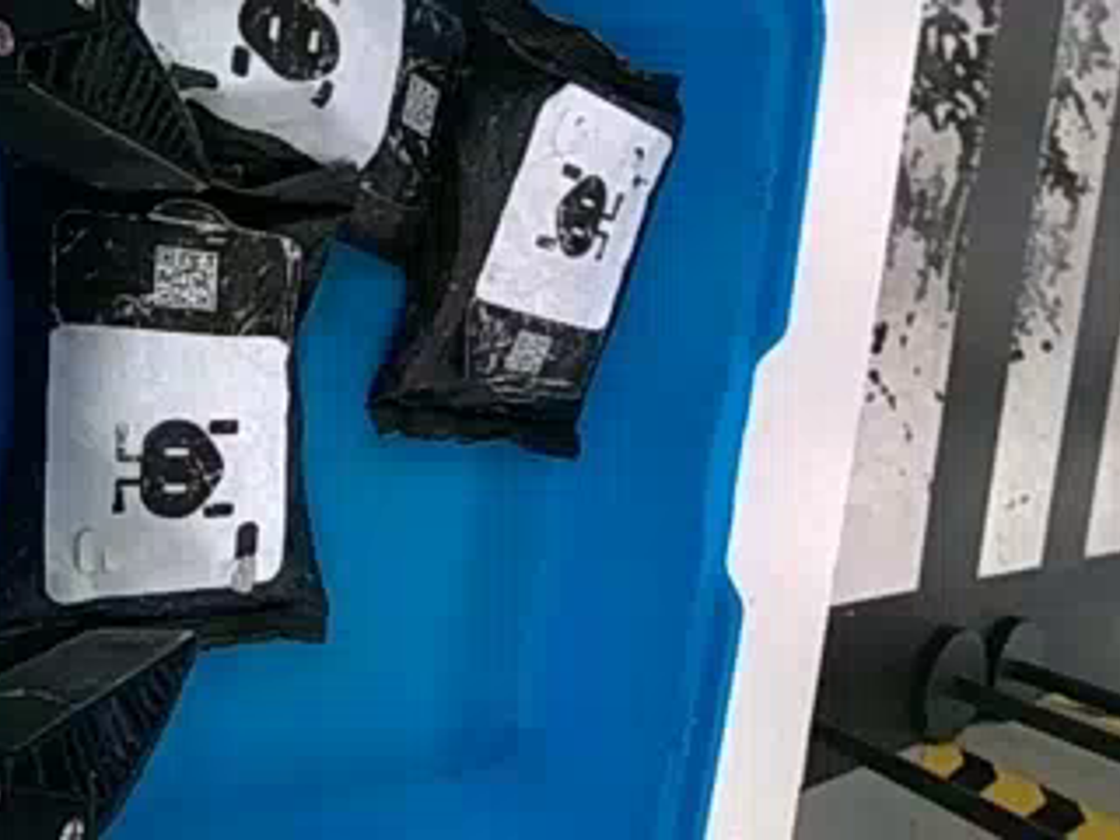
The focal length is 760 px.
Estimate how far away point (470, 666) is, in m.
0.29
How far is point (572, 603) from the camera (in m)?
0.28
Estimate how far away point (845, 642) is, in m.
1.82
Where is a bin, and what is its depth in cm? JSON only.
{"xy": [505, 705], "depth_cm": 29.6}
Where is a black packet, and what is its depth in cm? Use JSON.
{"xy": [565, 120], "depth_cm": 22.8}
